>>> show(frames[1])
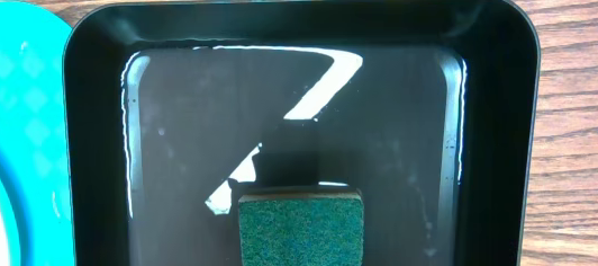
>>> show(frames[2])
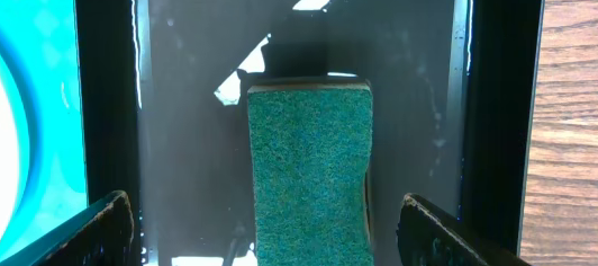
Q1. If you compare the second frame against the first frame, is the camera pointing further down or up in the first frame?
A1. up

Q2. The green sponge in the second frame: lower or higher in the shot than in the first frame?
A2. higher

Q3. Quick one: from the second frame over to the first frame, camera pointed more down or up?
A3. up

